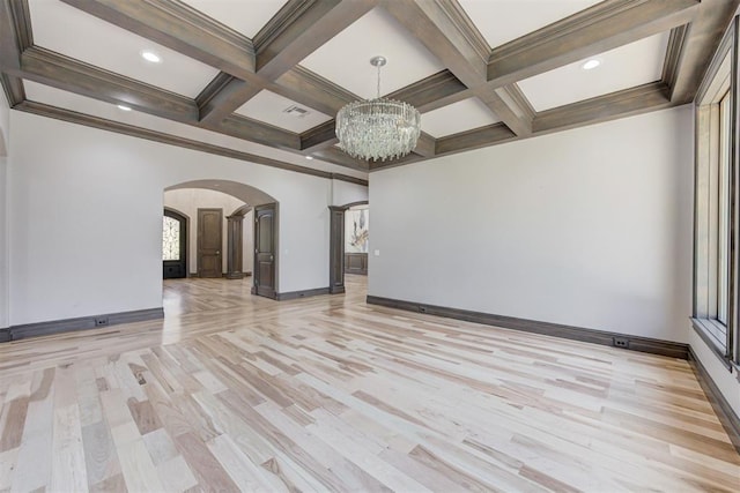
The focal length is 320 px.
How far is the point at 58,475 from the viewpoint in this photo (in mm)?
1718

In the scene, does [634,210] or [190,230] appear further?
[190,230]

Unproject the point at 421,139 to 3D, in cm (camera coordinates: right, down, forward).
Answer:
(87, -182, 536)

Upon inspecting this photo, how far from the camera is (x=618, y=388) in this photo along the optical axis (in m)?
2.84

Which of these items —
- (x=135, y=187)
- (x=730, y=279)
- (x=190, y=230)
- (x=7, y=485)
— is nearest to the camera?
(x=7, y=485)

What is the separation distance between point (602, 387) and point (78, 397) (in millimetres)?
4488

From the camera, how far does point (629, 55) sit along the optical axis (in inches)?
121

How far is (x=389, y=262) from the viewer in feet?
21.6

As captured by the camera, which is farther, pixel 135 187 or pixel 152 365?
pixel 135 187

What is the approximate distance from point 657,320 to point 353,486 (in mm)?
4110

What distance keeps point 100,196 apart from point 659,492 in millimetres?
6659

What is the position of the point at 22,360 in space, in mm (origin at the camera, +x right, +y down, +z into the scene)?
(-3682, 1213, 3354)

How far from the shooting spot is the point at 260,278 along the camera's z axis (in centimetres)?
786

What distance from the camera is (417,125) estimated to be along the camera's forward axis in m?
3.37

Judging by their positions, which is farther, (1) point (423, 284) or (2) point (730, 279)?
(1) point (423, 284)

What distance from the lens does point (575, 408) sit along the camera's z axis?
249 centimetres

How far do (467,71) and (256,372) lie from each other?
3.55 m

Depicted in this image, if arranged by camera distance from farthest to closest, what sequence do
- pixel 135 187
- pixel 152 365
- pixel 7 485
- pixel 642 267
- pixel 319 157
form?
pixel 319 157
pixel 135 187
pixel 642 267
pixel 152 365
pixel 7 485

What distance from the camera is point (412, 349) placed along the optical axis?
389 cm

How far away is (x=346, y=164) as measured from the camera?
21.5 feet

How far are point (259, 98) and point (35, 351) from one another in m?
3.96

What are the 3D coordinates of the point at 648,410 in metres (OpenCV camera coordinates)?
(2.16, 1.28, 2.46)

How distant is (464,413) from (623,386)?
167 centimetres
